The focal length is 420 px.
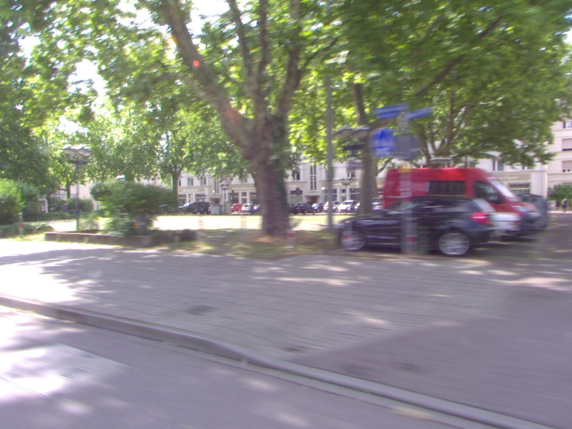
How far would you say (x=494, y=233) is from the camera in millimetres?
9284

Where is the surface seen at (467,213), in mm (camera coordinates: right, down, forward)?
(4142, -18, 9426)

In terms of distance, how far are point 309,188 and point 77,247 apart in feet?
193

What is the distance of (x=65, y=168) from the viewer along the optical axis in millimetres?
61820

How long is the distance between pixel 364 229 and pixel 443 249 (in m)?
2.05

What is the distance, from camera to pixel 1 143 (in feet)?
150

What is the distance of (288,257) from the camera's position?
10.5m

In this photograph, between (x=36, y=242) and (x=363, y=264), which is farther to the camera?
(x=36, y=242)

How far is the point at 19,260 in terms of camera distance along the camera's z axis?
11310 mm

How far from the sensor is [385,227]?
10.5 metres

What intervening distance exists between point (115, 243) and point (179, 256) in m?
4.27

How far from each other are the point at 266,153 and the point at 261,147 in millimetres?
269

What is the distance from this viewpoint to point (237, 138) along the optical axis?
13549 millimetres

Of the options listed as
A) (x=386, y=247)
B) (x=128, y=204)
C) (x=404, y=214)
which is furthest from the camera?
(x=128, y=204)

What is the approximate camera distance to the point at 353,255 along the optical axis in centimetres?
1012

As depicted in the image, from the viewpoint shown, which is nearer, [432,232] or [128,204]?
[432,232]

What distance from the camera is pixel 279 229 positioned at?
13.7 metres

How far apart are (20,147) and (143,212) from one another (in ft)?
128

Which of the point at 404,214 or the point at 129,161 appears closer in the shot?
the point at 404,214

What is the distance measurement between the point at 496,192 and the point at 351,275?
8.32 m

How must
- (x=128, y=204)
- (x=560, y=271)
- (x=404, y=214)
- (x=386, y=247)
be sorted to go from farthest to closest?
(x=128, y=204)
(x=386, y=247)
(x=404, y=214)
(x=560, y=271)

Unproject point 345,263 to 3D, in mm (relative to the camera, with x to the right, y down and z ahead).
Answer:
(1316, 1027, 9279)

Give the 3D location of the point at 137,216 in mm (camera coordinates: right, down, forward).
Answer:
(-4679, 63, 13553)
